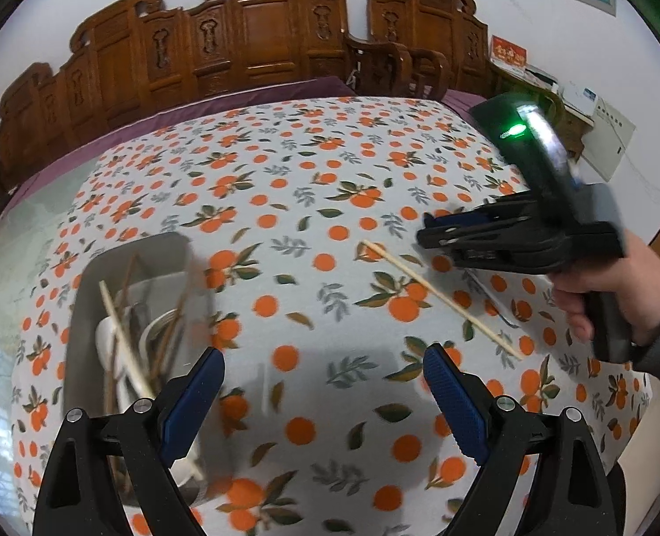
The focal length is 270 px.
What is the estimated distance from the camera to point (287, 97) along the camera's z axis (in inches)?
32.24

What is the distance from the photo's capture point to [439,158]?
385 millimetres

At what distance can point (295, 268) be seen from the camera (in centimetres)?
24.8

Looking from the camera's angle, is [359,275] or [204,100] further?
[204,100]

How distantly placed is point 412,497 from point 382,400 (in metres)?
0.081

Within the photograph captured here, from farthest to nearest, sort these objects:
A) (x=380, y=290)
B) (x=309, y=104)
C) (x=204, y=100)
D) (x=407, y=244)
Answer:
(x=204, y=100) > (x=309, y=104) > (x=407, y=244) > (x=380, y=290)

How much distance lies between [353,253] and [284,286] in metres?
0.073

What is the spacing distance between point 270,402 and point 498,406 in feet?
0.509

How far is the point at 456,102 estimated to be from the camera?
0.871 metres

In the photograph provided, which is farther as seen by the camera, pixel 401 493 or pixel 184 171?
pixel 184 171

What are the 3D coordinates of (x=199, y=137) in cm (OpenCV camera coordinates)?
(-24.0, -24.3, 42.2)

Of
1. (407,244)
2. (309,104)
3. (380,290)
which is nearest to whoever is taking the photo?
(380,290)

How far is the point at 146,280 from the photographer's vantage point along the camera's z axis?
23.0 centimetres

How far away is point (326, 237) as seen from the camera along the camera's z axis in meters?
0.272

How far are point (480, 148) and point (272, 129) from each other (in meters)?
0.390

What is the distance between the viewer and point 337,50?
0.912 metres

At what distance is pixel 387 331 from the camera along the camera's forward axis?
0.213 meters

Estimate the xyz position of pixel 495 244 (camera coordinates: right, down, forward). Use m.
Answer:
(0.098, -0.015, 0.139)

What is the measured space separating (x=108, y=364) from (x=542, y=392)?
38.2 centimetres

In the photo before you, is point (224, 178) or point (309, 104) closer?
point (224, 178)

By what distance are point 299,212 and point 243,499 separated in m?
0.275

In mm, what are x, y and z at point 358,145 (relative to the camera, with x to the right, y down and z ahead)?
(44, -189, 391)

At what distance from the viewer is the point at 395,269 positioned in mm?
250
